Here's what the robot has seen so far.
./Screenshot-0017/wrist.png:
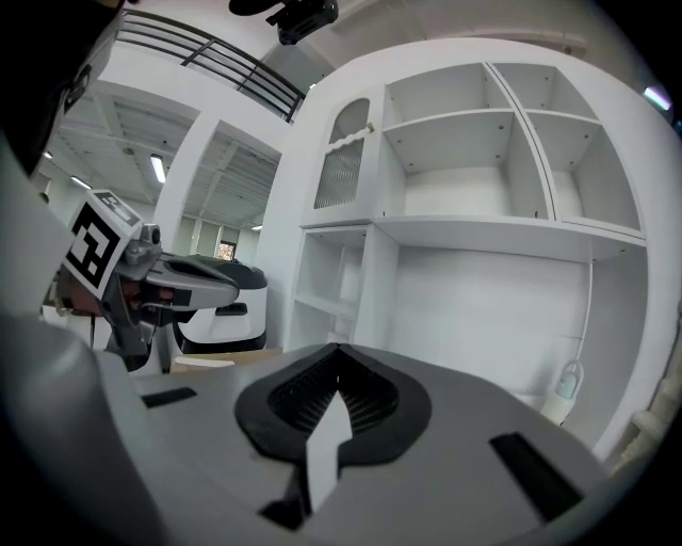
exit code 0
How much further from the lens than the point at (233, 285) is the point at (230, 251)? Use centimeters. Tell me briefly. My estimate is 592 cm.
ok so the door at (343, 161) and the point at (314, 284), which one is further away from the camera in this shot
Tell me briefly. The point at (314, 284).
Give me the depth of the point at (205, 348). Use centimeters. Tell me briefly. It's 61 cm away.
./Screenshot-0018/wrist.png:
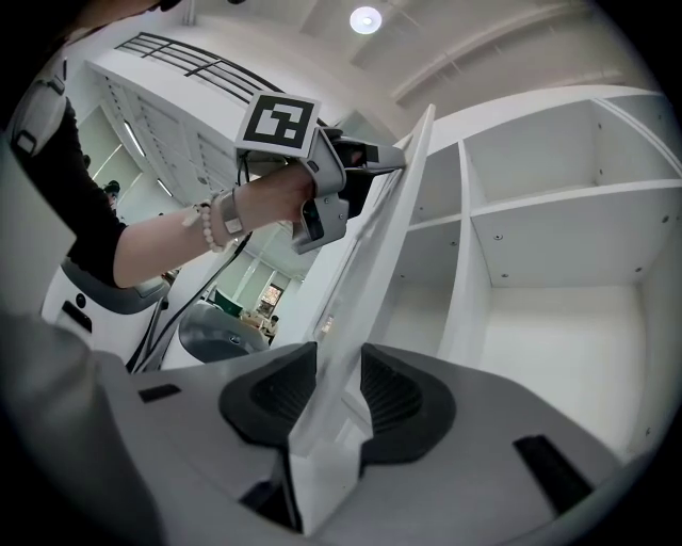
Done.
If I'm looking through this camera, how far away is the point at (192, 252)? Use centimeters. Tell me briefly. Estimated at 14 cm.
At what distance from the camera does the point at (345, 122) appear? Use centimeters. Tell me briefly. It's roughly 251 cm from the lens.
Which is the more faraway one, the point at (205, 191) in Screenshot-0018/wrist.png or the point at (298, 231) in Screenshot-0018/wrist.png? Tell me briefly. Looks like the point at (205, 191) in Screenshot-0018/wrist.png.
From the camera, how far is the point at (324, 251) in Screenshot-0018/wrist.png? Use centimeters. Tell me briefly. Its depth is about 158 cm.
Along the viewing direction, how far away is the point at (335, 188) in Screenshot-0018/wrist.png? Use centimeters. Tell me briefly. About 14 cm from the camera.
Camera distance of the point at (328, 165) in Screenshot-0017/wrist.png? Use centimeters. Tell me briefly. I'd estimate 54 cm.
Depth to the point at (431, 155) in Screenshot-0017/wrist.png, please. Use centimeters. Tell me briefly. Roughly 46 cm from the viewpoint.
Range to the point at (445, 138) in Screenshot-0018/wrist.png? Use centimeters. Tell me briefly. The camera is 87 cm from the point at (445, 138) in Screenshot-0018/wrist.png.
